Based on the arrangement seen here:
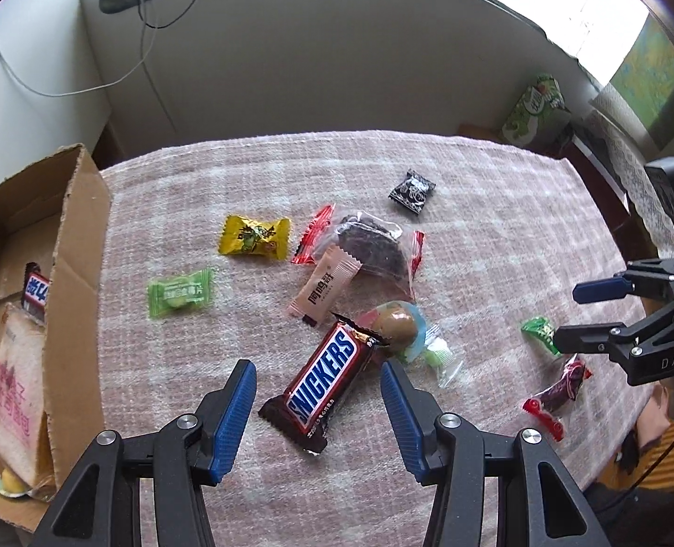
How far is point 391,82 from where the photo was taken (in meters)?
0.60

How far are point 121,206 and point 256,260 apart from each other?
135 millimetres

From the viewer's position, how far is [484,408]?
0.17 metres

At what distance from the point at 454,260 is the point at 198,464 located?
21.3 cm

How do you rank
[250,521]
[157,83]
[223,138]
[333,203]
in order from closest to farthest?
[250,521] → [333,203] → [157,83] → [223,138]

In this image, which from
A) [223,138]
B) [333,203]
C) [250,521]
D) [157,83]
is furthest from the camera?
[223,138]

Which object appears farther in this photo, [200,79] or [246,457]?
[200,79]

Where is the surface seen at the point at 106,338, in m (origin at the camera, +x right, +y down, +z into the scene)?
(-0.153, 0.041, 0.143)

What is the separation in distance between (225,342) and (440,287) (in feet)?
0.50

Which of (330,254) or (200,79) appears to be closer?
(330,254)

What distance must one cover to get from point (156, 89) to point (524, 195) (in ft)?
2.25

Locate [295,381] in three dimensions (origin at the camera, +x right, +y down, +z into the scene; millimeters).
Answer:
(-22, 57, 143)

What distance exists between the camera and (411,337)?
16.4 centimetres

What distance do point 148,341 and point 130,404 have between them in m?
0.04

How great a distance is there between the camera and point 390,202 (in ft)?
0.75

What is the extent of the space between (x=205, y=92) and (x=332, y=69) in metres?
0.28

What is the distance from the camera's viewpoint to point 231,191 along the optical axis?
0.21 m

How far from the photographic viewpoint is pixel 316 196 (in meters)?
0.22

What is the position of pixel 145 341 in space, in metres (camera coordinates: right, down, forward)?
(-0.120, 0.042, 0.149)

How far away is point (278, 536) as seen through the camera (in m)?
0.11

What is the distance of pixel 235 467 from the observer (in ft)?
0.41

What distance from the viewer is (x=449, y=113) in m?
0.72

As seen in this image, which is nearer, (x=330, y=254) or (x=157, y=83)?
(x=330, y=254)
